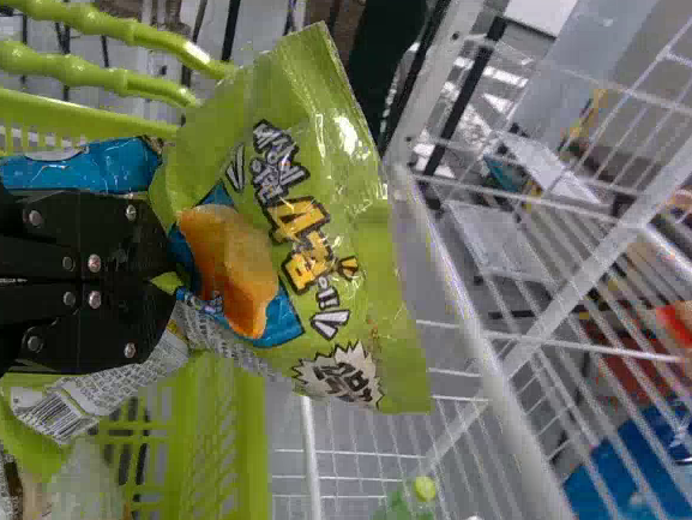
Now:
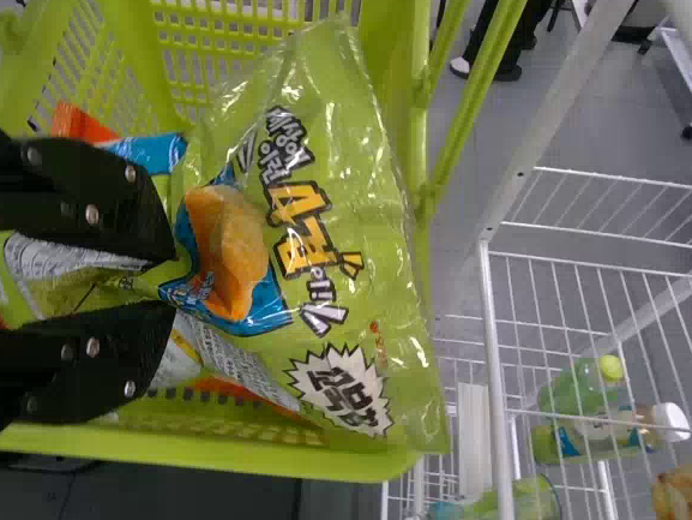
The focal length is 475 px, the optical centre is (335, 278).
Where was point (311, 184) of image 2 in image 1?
moved
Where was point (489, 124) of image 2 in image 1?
hidden
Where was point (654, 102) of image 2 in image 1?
[450, 255]
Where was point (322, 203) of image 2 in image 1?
moved
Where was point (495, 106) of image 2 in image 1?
hidden
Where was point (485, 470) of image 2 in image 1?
out of view
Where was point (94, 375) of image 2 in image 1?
on the gripper
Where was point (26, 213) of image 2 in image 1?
on the gripper
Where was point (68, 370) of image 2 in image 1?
on the gripper
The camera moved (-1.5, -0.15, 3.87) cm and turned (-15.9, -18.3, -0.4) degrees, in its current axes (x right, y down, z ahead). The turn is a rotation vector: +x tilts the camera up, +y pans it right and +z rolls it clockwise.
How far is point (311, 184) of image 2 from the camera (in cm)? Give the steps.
Same point in image 1: it moved, so can't triangulate
Depth by eye ≈ 14.7 cm
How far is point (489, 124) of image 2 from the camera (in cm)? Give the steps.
Same point in image 1: hidden, so can't triangulate
Depth by eye ≈ 162.7 cm
